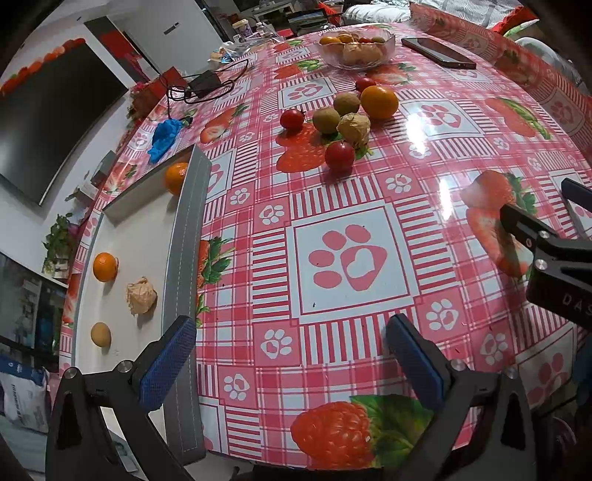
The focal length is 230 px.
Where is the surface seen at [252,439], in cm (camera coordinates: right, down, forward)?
(-2.3, 11.4, 10.3)

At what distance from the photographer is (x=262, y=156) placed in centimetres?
20.4

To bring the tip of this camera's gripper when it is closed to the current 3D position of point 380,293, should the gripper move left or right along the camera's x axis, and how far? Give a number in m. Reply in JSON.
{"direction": "right", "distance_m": 0.050}

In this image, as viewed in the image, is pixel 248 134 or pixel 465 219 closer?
pixel 465 219

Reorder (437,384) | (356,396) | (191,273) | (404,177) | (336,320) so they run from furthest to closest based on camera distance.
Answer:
(191,273) > (404,177) > (336,320) > (356,396) > (437,384)

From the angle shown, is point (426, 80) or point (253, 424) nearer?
point (253, 424)

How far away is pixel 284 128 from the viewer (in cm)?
21.4

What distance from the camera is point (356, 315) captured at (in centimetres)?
11.8

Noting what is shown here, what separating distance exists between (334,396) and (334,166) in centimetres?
14.9

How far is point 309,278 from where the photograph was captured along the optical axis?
0.14 meters

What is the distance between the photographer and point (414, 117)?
0.16 meters

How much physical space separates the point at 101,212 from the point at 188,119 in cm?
21.1

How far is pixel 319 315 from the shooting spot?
0.12 metres

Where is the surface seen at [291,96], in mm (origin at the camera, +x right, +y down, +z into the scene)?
(1, -205, 247)

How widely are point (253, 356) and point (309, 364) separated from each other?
0.116 ft

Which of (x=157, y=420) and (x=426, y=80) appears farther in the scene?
(x=426, y=80)

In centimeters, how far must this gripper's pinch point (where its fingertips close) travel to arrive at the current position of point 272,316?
1.2

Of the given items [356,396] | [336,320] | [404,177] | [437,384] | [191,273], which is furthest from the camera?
[191,273]

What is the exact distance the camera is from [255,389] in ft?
0.39

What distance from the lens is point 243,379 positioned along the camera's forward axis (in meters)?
0.12

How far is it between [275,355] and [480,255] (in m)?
0.14

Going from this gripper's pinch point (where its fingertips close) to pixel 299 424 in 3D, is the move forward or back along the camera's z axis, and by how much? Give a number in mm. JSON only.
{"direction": "back", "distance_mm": 30}

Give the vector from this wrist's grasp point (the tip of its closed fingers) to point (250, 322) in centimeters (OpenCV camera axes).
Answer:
(-2.5, 0.9, 0.7)

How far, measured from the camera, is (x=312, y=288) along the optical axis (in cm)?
13.4

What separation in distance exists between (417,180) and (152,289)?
0.23m

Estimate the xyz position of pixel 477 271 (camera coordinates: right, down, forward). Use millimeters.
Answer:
(109, 11, 99)
